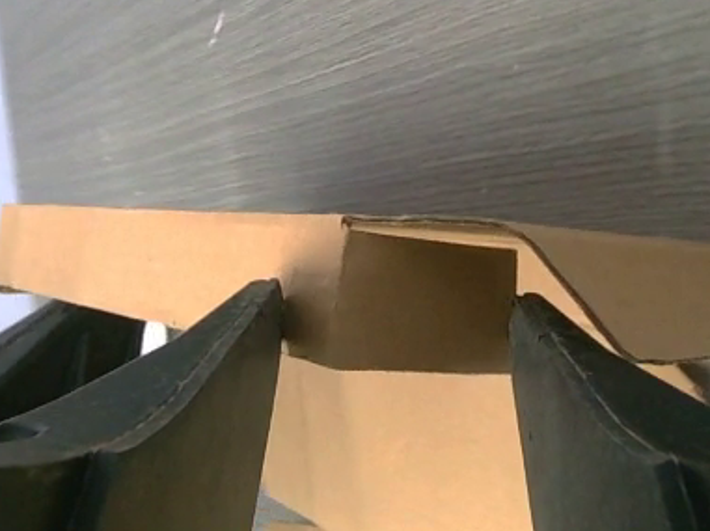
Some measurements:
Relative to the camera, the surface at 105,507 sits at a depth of 6.6 cm.
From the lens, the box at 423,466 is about 32.4 cm away.
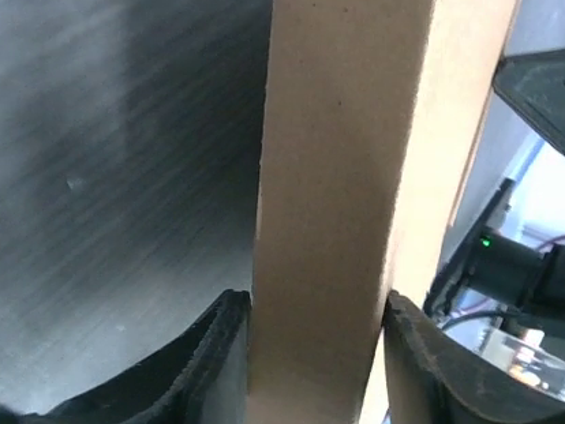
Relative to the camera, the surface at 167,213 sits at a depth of 15.5 cm.
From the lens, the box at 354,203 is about 10.5 cm away.
